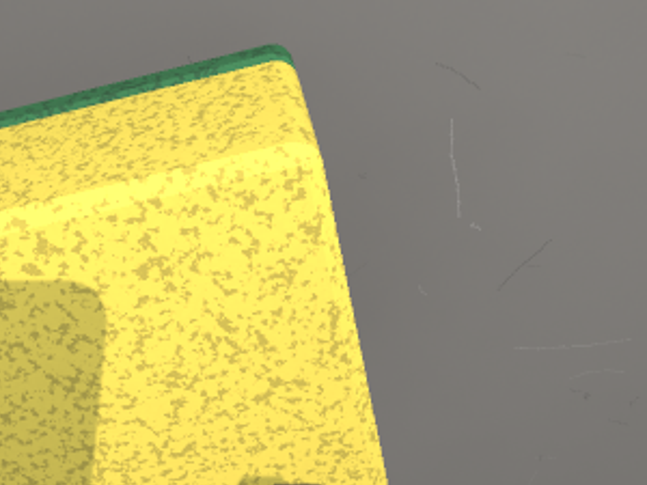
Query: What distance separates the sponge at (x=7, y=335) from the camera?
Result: Around 9.8 cm
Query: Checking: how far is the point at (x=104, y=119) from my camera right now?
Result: Around 10.7 cm
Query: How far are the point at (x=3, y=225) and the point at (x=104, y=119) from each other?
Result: Around 2.4 cm
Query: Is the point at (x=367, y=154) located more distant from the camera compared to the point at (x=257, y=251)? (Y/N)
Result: Y
